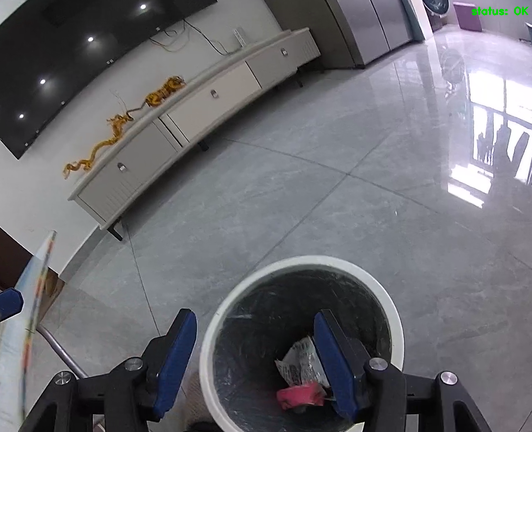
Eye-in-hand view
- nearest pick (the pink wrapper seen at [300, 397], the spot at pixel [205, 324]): The pink wrapper seen at [300, 397].
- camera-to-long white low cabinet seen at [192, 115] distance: 50.7 inches.
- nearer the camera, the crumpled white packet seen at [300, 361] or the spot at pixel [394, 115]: The crumpled white packet seen at [300, 361].
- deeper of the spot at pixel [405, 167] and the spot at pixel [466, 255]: The spot at pixel [405, 167].
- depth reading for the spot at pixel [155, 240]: 42.6 inches.
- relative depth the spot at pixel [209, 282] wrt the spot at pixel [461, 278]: 12.8 inches.
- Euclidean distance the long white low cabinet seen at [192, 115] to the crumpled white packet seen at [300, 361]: 51.2 inches.
